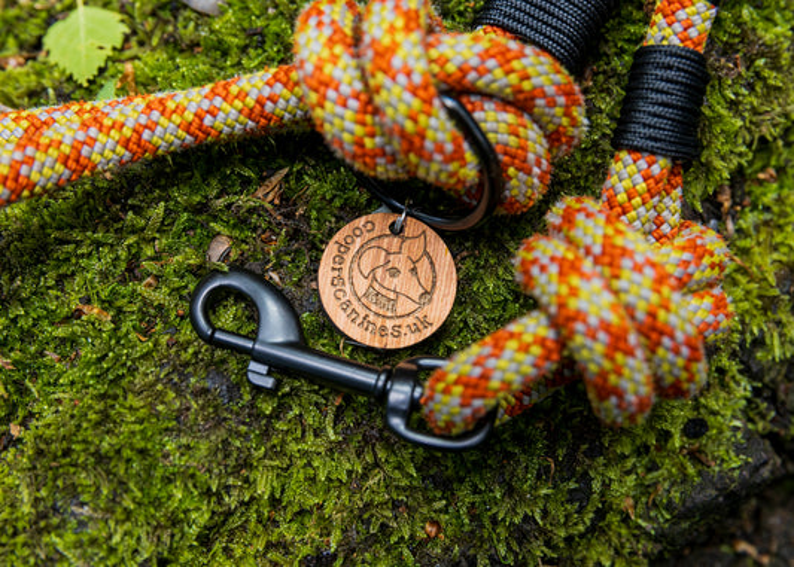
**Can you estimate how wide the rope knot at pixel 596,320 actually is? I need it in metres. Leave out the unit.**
0.043

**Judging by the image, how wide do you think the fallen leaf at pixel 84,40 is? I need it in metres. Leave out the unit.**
0.021

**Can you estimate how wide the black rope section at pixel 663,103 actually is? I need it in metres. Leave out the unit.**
0.017

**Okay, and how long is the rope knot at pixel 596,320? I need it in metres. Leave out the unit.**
0.065

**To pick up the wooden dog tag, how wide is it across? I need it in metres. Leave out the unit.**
0.030

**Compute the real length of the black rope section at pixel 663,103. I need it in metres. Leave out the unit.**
0.024

